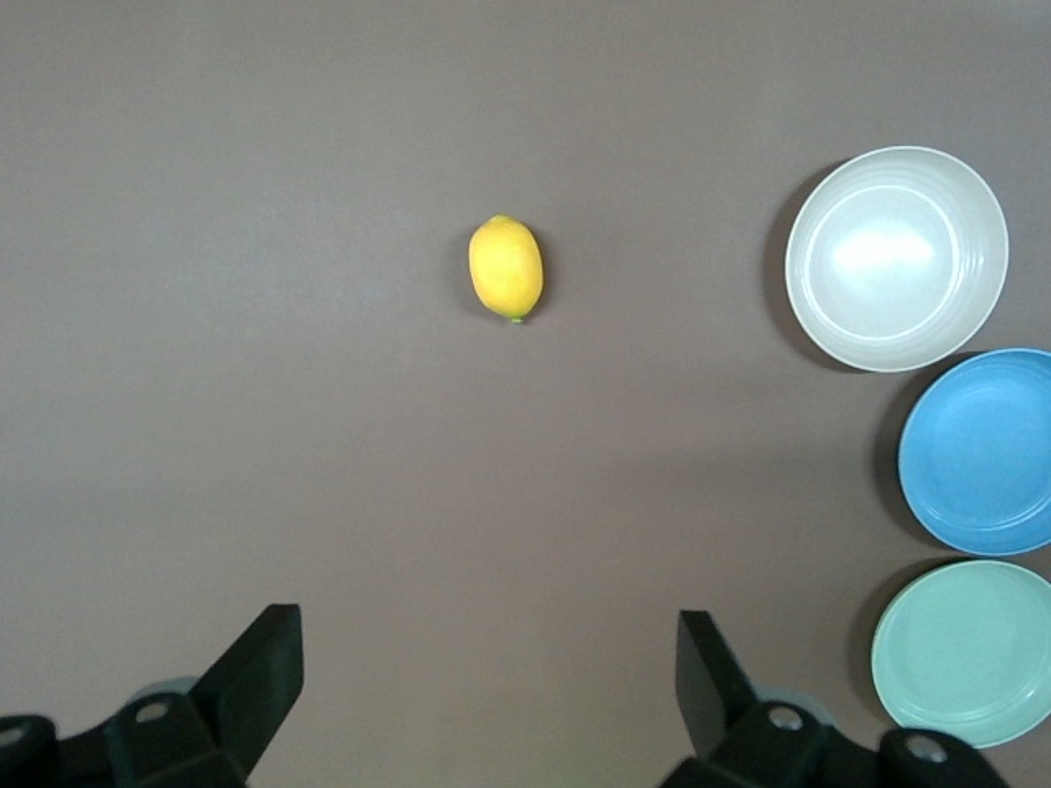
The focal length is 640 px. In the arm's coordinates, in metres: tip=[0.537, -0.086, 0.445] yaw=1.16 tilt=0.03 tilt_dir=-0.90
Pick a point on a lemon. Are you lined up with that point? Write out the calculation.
Lemon: at (501, 253)
Spot straight below the gripper: (525, 414)
Offset right in the image ≈ -0.015 m
Offset up in the image ≈ 0.144 m
Image right, in the arm's axes = (cos(yaw), sin(yaw)) = (cos(1.16), sin(1.16)) = (0.399, 0.917)
Image up, in the arm's axes = (-sin(yaw), cos(yaw)) = (-0.917, 0.399)
Move = offset right * image right + offset up * image up = -0.015 * (0.399, 0.917) + 0.144 * (-0.917, 0.399) = (-0.138, 0.044) m
Target = tip + move = (0.537, -0.086) + (-0.138, 0.044) = (0.399, -0.042) m
Distance to move = sqrt((-0.138)^2 + 0.044^2) = 0.145 m
Lined up (within 0.02 m)? 0.145 >= 0.02, so no
